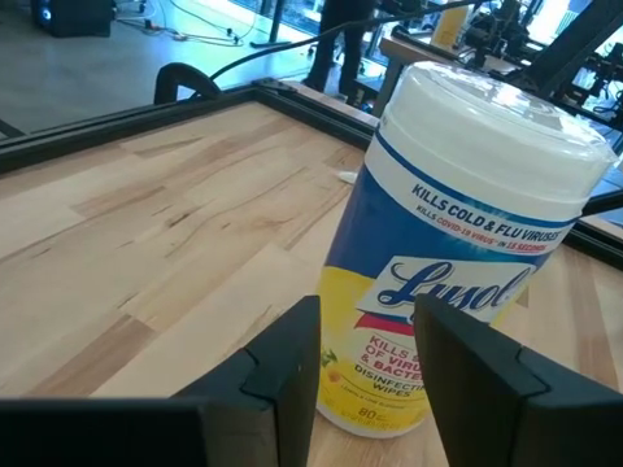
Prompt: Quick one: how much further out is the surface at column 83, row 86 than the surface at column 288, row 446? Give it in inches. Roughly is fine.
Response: 98

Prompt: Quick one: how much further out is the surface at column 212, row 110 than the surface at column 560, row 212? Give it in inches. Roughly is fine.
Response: 18

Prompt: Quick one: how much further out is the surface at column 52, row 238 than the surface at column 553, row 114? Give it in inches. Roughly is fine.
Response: 6

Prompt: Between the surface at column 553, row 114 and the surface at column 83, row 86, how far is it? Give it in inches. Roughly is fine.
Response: 114

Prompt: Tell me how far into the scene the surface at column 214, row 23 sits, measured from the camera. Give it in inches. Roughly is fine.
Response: 170

